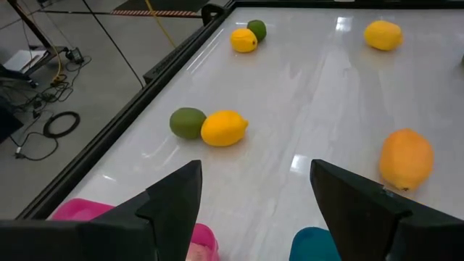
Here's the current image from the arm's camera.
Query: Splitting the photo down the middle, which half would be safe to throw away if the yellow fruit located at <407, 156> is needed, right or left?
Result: left
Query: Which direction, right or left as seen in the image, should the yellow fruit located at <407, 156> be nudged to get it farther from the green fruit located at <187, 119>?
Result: right
